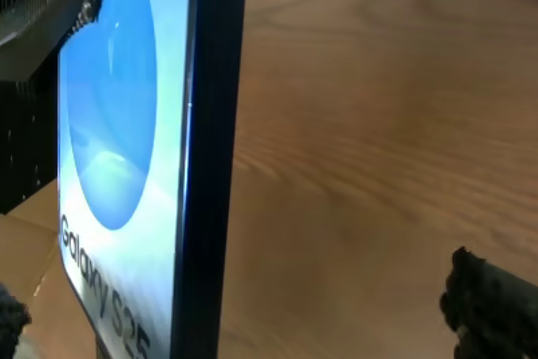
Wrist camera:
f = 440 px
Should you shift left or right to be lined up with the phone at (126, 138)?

left

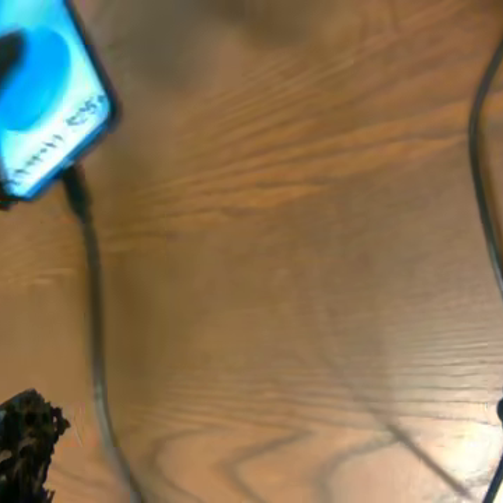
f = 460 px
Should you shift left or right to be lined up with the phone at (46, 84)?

left

